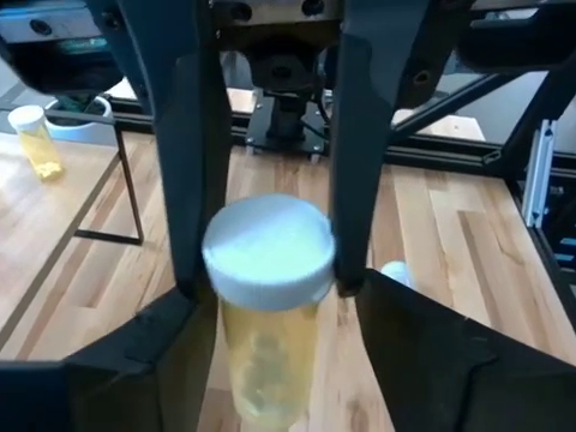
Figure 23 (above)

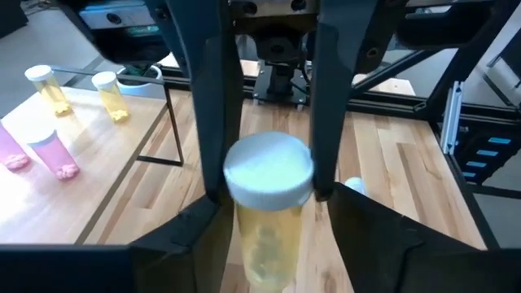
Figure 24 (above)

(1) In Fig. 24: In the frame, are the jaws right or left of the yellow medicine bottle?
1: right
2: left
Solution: 1
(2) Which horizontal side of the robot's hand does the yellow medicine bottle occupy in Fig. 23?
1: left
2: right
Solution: 1
